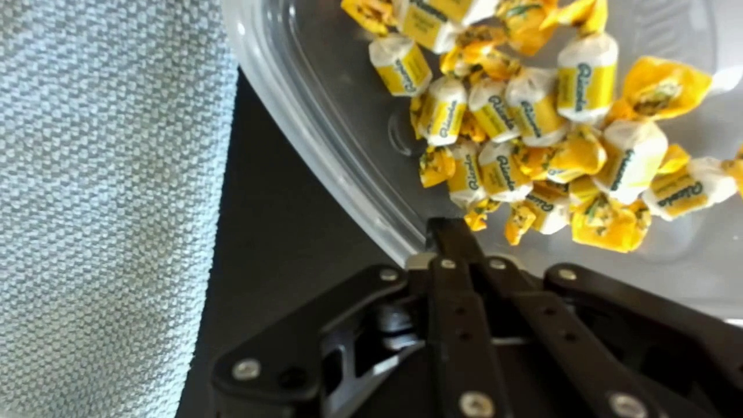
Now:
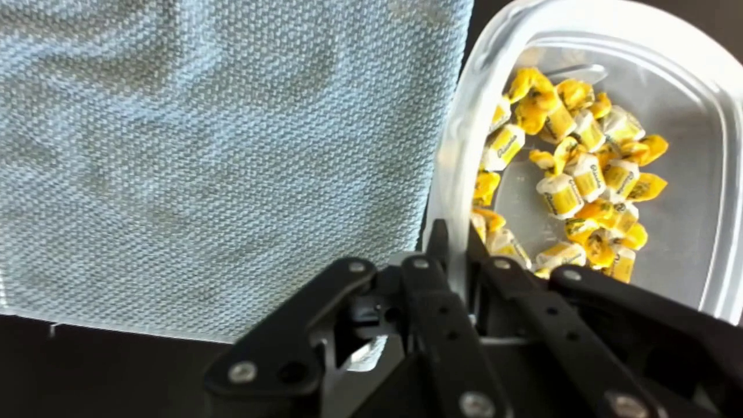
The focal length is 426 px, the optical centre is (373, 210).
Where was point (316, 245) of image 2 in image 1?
[55, 278]
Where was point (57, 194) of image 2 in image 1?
out of view
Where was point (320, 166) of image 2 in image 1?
[40, 160]
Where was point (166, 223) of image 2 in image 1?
out of view
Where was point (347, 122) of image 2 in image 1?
[72, 91]
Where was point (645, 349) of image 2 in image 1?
on the gripper
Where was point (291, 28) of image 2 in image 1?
out of view
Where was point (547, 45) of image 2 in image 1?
out of view
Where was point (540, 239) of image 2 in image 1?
hidden
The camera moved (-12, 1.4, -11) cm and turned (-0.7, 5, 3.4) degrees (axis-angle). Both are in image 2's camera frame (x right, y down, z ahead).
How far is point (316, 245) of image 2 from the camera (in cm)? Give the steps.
Match in image 1: (55, 278)
Lens distortion: small
With the camera's turn undone = (55, 278) rotated by (0.7, -5, -3.4) degrees = (-1, 299)
Disparity in x = -1 − 316 = -317 px
Pixels from centre = -1 − 373 = -374 px
Depth = (focal length × move right − pixels from centre × move ahead) / disparity = (426 × (-12) − (-374) × (-11)) / (-317) = (-5112 − 4114) / (-317) = -9226 / (-317) = 29.1 cm
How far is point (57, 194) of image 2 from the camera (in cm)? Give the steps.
Match in image 1: out of view, so can't triangulate
Estimated depth ≈ 26.1 cm
